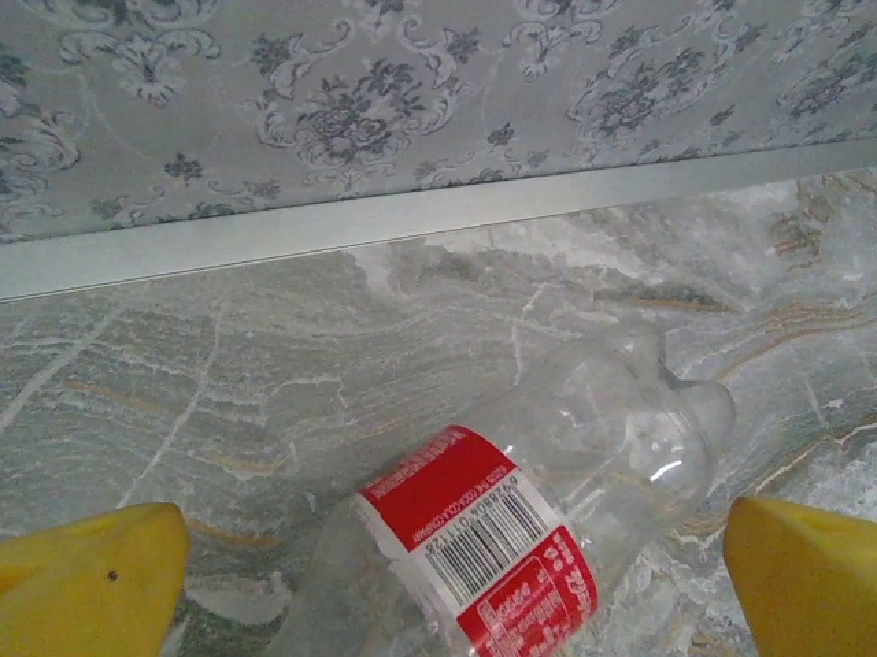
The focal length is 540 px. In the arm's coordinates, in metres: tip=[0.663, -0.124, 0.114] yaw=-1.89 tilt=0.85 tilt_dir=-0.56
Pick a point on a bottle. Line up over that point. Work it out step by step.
Bottle: at (573, 468)
Spot straight below the gripper: (422, 533)
Gap right in the image ≈ 0.036 m
Gap up in the image ≈ 0.014 m
Image right, in the arm's axes = (cos(yaw), sin(yaw)) = (cos(-1.89), sin(-1.89)) = (-0.314, -0.949)
Image up, in the arm's axes = (-sin(yaw), cos(yaw)) = (0.949, -0.314)
Move = gap right × image right + gap up × image up = 0.036 × (-0.314, -0.949) + 0.014 × (0.949, -0.314) = (0.002, -0.039) m
Target = tip + move = (0.663, -0.124) + (0.002, -0.039) = (0.665, -0.163) m
Distance to move = √(0.002² + (-0.039)²) = 0.039 m
Lined up already (within 0.02 m)? 0.039 ≥ 0.02, so no
